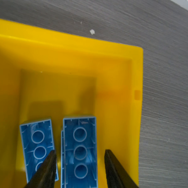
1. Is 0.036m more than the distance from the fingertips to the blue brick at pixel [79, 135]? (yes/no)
Yes
